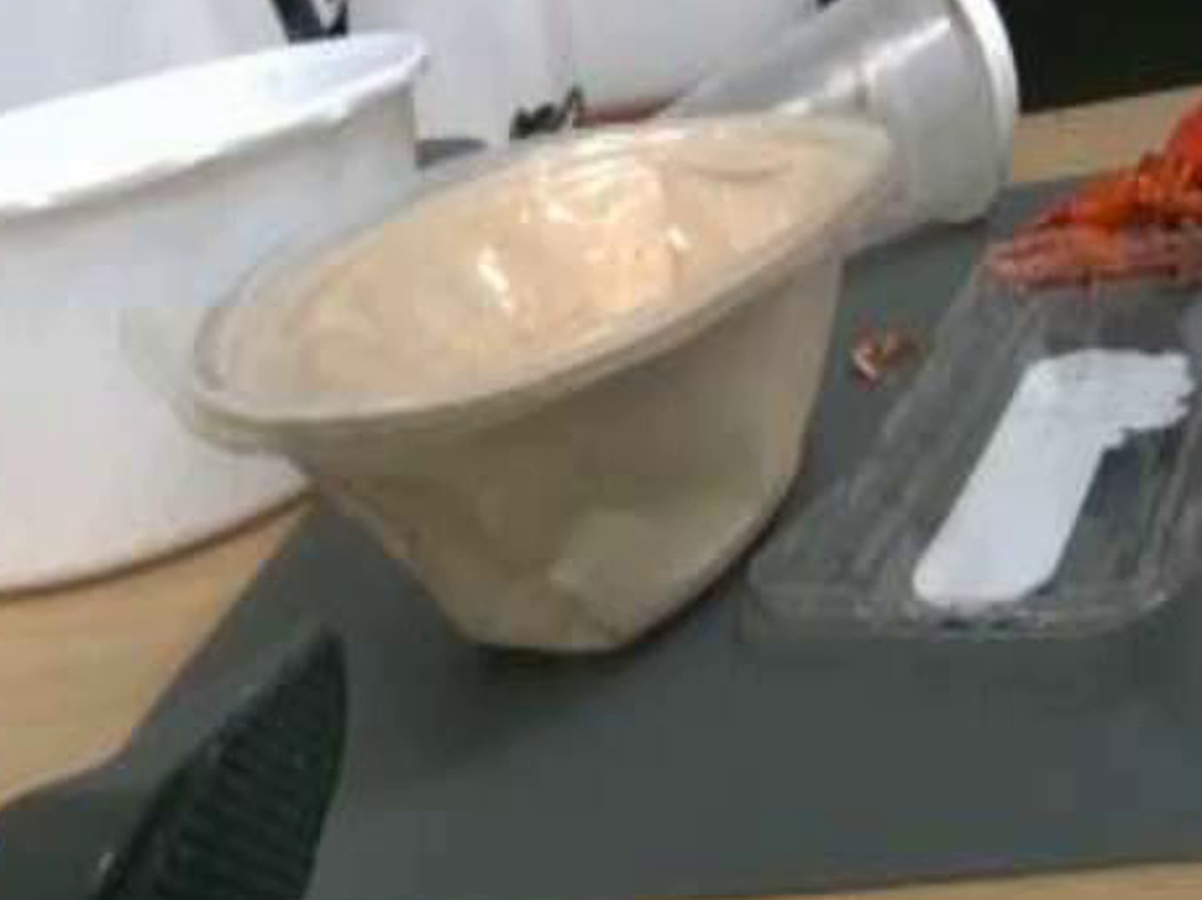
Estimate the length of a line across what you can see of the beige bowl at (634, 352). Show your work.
Real span ~ 12.5 cm
Edges: (432, 194), (792, 476)
Span in pixels = sqrt((792 - 432)**2 + (476 - 194)**2) = 457 px
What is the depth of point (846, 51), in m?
0.480
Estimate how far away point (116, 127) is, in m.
0.528
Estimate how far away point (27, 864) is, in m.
0.084
